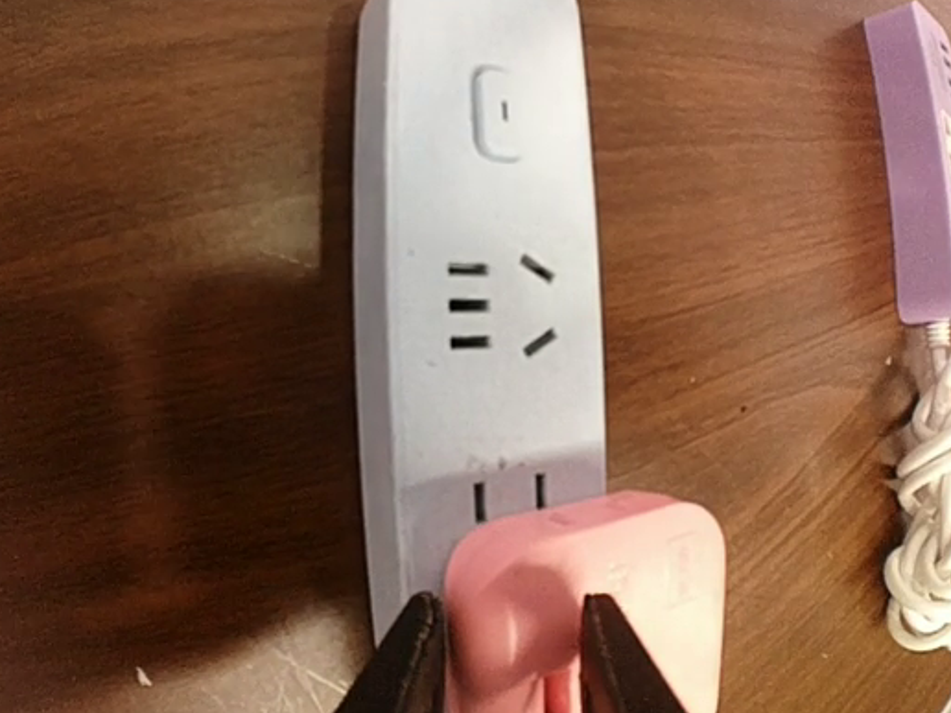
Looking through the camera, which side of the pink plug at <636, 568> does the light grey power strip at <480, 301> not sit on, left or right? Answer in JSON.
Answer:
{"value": "right"}
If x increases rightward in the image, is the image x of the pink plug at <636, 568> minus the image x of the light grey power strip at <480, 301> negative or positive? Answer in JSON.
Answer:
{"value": "positive"}
